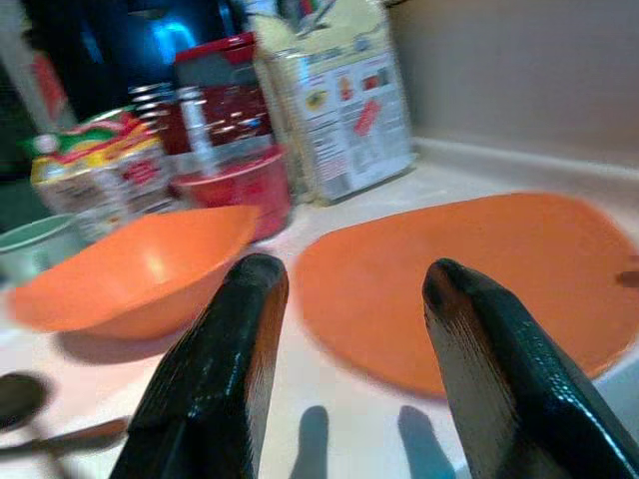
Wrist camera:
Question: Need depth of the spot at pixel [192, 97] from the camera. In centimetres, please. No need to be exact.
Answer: 50 centimetres

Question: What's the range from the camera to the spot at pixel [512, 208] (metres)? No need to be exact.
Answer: 0.35 metres

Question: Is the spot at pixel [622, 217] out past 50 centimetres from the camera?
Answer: no

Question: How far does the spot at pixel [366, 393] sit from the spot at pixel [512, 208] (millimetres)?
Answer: 221 millimetres

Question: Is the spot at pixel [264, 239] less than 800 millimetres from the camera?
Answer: yes

